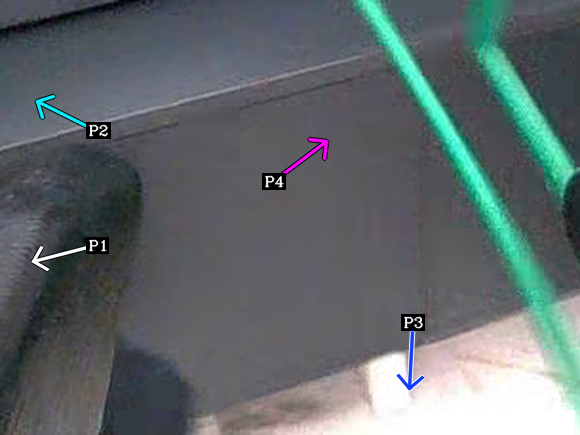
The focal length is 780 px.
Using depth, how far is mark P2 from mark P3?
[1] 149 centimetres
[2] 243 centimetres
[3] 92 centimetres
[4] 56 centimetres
4
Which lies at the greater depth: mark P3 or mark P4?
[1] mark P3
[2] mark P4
1
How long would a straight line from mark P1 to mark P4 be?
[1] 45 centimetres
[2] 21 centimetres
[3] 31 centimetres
1
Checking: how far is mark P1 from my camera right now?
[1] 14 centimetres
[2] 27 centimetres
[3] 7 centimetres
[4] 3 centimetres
3
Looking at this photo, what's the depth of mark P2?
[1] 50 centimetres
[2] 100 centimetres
1
